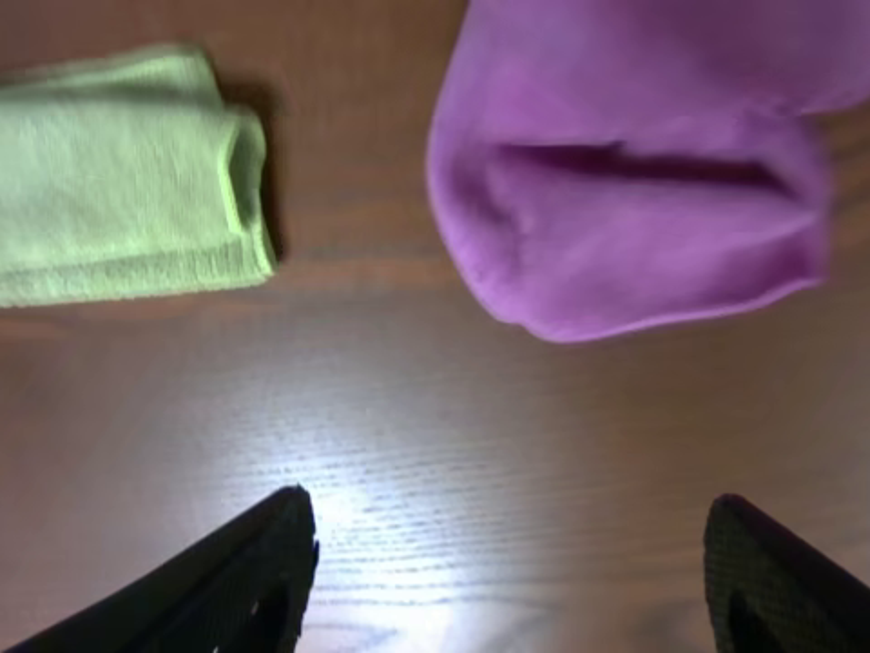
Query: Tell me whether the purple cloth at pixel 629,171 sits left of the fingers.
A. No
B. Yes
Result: A
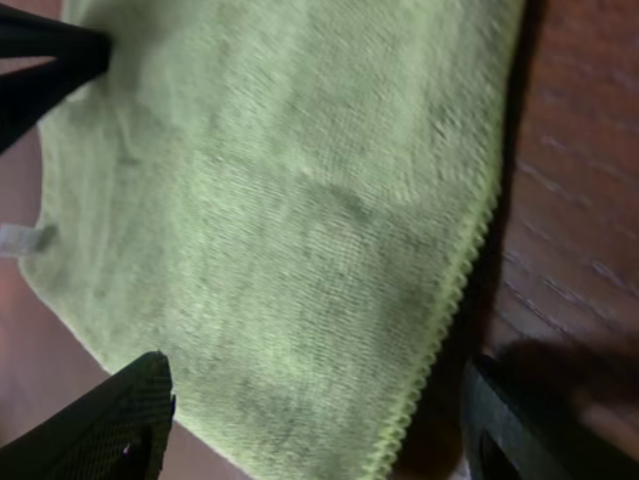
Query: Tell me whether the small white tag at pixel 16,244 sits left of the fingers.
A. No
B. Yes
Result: B
